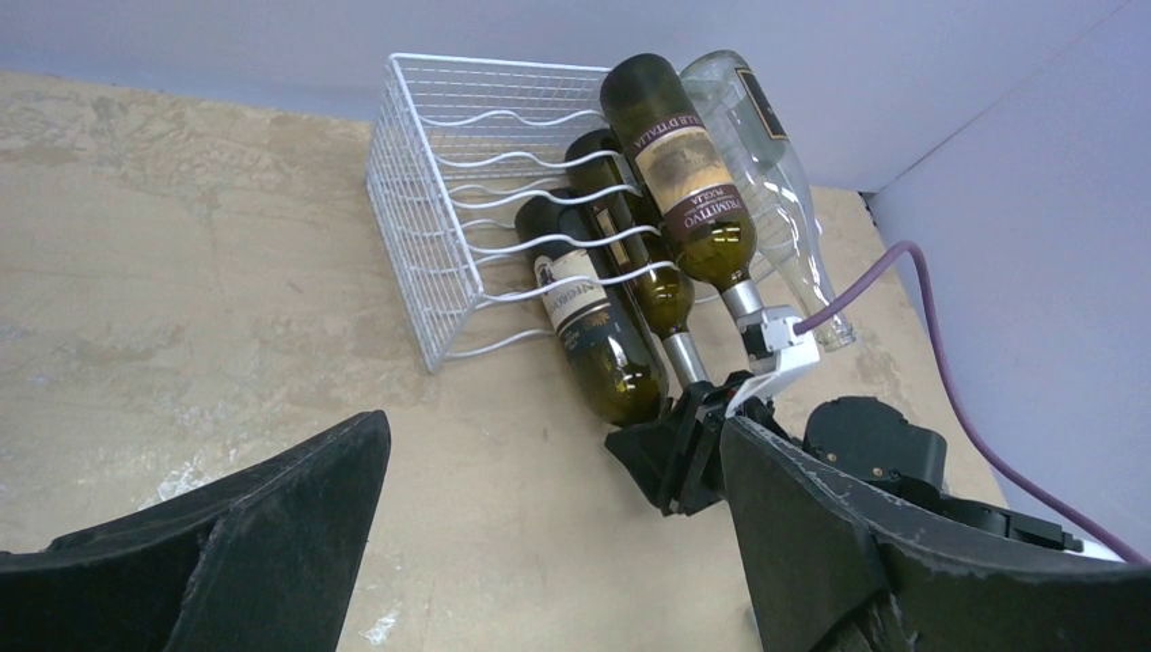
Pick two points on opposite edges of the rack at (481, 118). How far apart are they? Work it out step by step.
Actual size ≈ 21.0 cm
Edges: (379, 224), (604, 150)
Size in pixels = √((604 - 379)² + (224 - 150)²) = 237 px
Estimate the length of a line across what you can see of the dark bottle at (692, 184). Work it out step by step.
Actual size ≈ 6.6 cm
Edges: (656, 202), (727, 168)
Size in pixels = √((727 - 656)² + (202 - 168)²) = 79 px
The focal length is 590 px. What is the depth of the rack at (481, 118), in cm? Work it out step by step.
Distance = focal length · actual size / size in pixels = 590 · 21.0 / 237 = 52.3 cm
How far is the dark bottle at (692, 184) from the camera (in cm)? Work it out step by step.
Distance = focal length · actual size / size in pixels = 590 · 6.6 / 79 = 49.3 cm
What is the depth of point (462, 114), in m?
0.490
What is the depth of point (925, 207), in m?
0.904
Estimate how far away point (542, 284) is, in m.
0.504
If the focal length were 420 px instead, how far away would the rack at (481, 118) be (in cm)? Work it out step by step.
Distance = focal length · actual size / size in pixels = 420 · 21.0 / 237 = 37.2 cm
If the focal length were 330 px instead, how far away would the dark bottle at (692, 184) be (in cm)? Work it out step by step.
Distance = focal length · actual size / size in pixels = 330 · 6.6 / 79 = 27.6 cm
